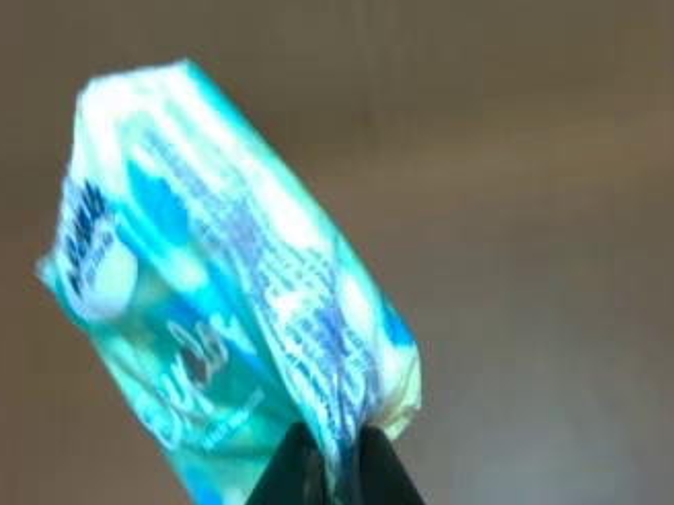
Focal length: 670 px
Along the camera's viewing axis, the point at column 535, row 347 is 15 inches out.
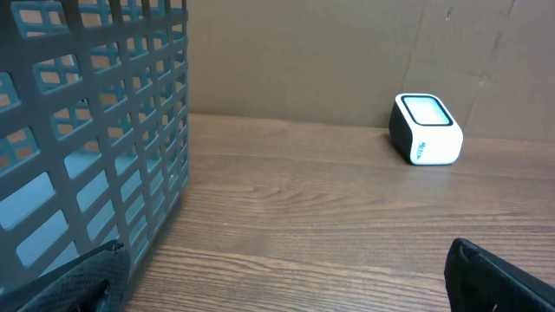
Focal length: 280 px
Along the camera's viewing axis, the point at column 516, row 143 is 23 inches out.
